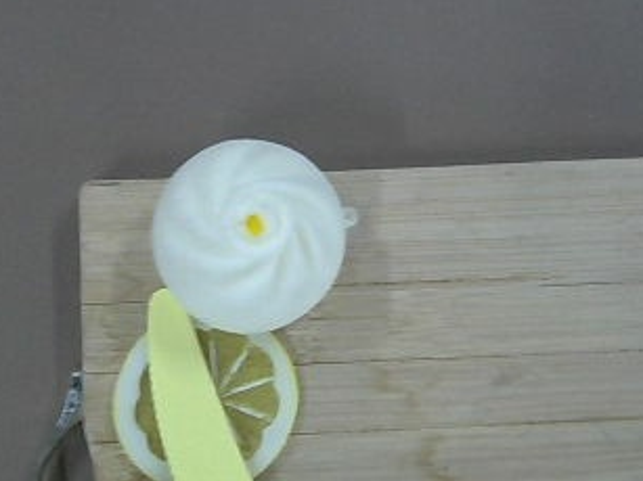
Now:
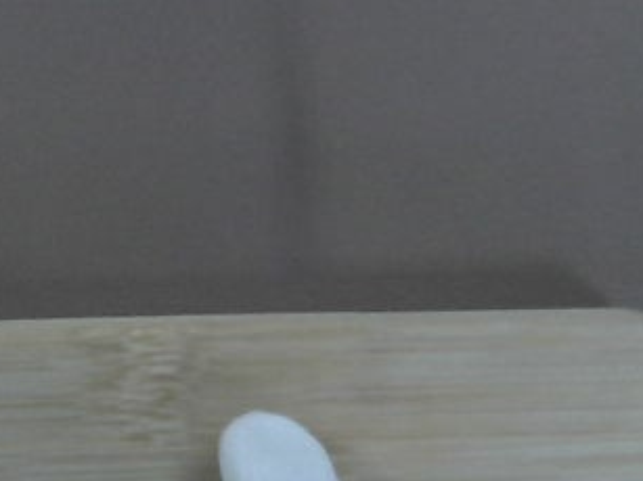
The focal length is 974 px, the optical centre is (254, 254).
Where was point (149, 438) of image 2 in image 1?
out of view
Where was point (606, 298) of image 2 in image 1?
out of view
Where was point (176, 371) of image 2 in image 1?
out of view
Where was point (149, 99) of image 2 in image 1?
out of view
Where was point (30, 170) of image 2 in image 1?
out of view
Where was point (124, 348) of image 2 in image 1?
out of view
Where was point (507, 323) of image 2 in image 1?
out of view
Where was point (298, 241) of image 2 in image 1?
out of view
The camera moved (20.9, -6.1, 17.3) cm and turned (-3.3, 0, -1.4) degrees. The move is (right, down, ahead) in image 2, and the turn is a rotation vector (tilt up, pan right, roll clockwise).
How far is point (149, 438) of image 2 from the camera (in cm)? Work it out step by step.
Match in image 1: out of view, so can't triangulate
Estimated depth ~ 15.6 cm
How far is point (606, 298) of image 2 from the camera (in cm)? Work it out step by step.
Match in image 1: out of view, so can't triangulate
Estimated depth ~ 17.3 cm
